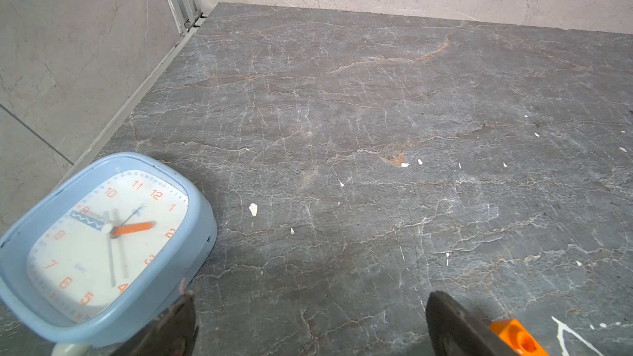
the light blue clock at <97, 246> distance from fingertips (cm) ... 13.1
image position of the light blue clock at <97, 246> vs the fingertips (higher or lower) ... higher
